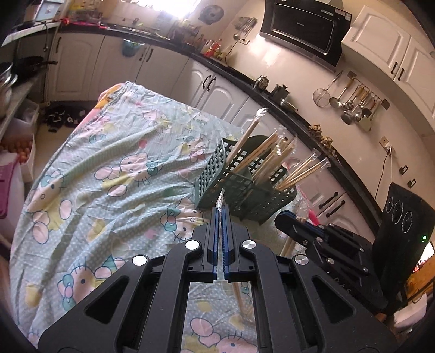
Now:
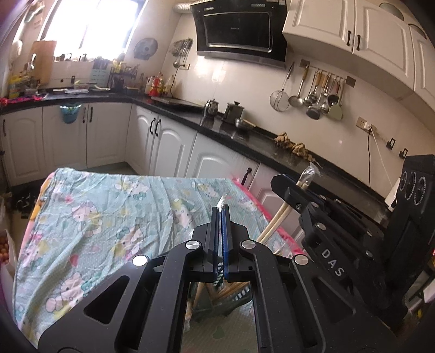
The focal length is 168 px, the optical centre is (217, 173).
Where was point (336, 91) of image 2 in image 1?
[371, 107]
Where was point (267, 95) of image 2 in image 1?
[312, 89]
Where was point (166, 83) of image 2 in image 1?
[223, 50]
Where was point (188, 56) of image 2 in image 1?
[249, 33]
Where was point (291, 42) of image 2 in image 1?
[346, 53]
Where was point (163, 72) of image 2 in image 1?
[222, 40]
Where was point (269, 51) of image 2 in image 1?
[325, 53]
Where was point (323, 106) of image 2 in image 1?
[356, 115]
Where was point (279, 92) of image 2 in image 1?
[323, 90]
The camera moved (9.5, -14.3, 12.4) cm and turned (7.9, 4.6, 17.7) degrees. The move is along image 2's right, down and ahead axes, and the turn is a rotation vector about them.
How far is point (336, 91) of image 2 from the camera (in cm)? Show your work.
Match in image 1: (371, 107)
Lens distortion: too large to triangulate
Depth ≈ 83.7 cm
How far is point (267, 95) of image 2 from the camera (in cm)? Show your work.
Match in image 1: (312, 89)
Lens distortion: too large to triangulate
Depth ≈ 115.3 cm
